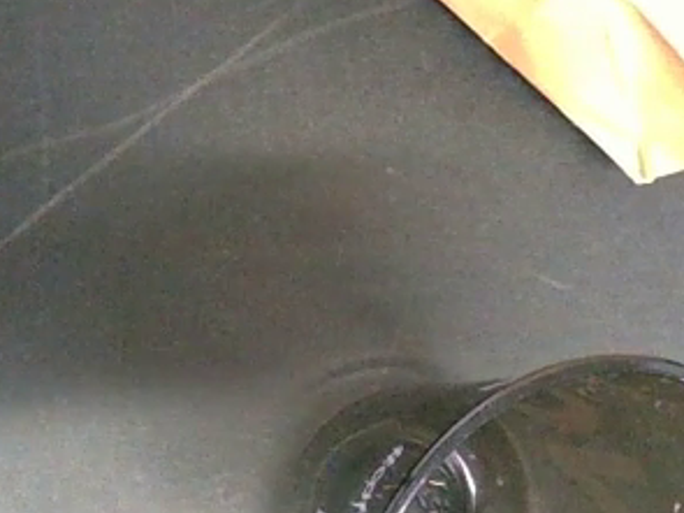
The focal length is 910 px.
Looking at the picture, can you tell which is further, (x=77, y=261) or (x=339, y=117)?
(x=339, y=117)

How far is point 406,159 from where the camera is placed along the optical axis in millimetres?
231

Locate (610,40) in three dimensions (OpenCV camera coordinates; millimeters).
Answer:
(57, -45, 198)

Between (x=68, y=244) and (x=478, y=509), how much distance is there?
0.116 meters

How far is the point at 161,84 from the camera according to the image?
21.3 centimetres

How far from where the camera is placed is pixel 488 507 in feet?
0.720

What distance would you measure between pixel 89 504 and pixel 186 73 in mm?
100

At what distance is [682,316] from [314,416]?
11.2cm

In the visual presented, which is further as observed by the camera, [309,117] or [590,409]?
[309,117]

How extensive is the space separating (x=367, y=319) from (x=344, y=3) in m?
0.076

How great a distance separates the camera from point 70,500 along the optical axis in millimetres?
201

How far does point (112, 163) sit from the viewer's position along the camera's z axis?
0.683 feet

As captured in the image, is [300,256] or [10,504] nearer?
[10,504]

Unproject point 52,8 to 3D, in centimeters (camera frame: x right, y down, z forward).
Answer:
(-6.3, -5.3, 20.6)

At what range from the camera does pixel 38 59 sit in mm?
205

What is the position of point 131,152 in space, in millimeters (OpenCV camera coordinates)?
(-47, -23, 210)

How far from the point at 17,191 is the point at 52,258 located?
1.6 centimetres

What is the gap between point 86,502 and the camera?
0.202 metres

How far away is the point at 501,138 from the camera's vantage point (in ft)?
0.787

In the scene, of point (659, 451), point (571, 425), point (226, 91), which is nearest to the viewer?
point (659, 451)

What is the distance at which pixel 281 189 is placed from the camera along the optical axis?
0.723 ft

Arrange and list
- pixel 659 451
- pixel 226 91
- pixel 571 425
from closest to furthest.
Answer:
1. pixel 659 451
2. pixel 571 425
3. pixel 226 91

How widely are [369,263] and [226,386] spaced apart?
0.047m
